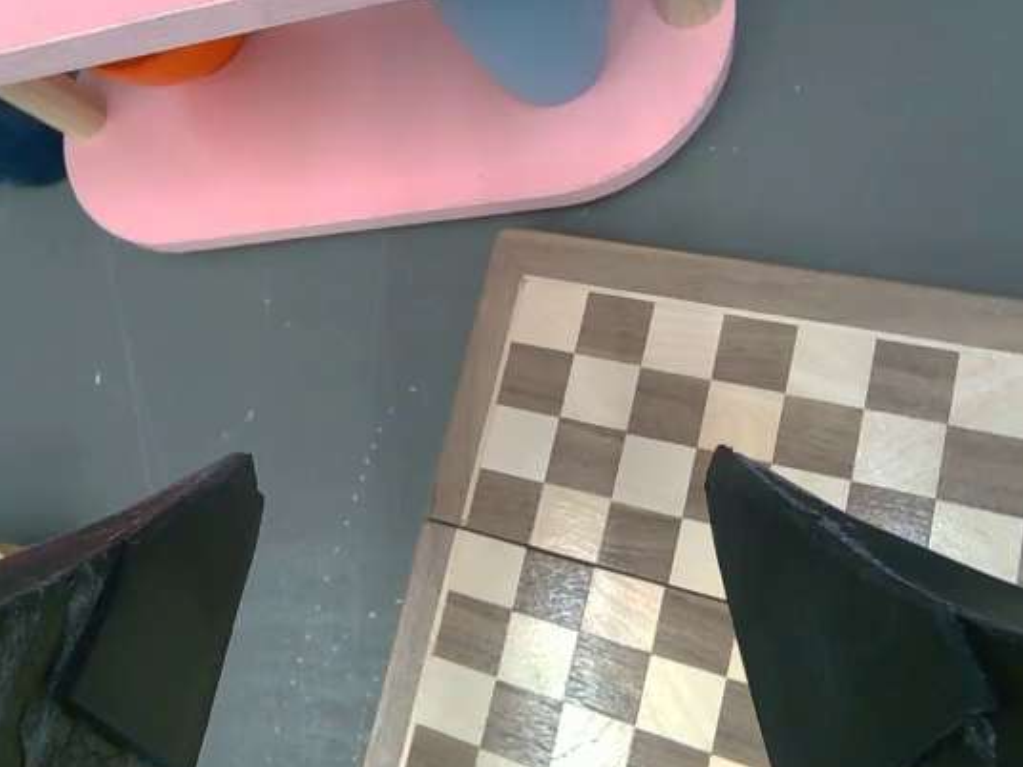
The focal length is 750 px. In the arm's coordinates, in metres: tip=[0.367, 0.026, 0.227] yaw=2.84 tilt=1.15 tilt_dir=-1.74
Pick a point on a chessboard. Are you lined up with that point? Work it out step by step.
Chessboard: pixel (565, 680)
Spot straight below the gripper: (617, 521)
Gap right in the picture ≈ -0.025 m
Gap up in the picture ≈ -0.065 m
Picture right, in the arm's axes = (cos(yaw), sin(yaw)) = (cos(2.84), sin(2.84)) = (-0.955, 0.297)
Picture up, in the arm's axes = (-sin(yaw), cos(yaw)) = (-0.297, -0.955)
Move = gap right × picture right + gap up × picture up = -0.025 × (-0.955, 0.297) + (-0.065) × (-0.297, -0.955) = (0.043, 0.055) m
New position = tip + move = (0.367, 0.026) + (0.043, 0.055) = (0.410, 0.081) m
Distance to move = √(0.043² + 0.055²) = 0.070 m
Lined up (within 0.02 m)? 0.070 ≥ 0.02, so no
